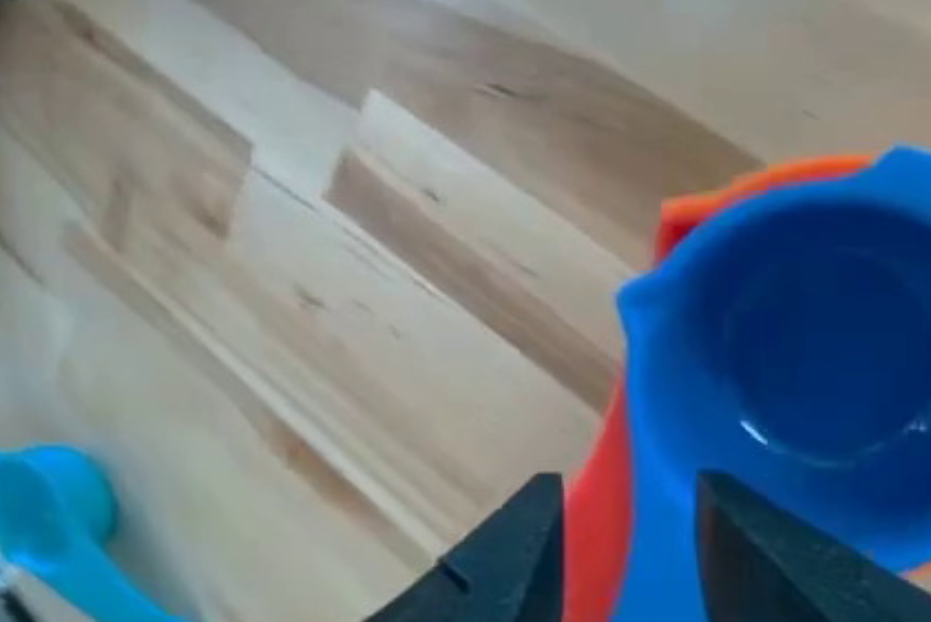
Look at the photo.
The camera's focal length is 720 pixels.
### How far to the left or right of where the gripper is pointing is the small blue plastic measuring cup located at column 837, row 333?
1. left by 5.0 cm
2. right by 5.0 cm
2.

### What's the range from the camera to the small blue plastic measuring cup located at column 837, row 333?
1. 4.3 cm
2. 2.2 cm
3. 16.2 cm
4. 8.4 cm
3.

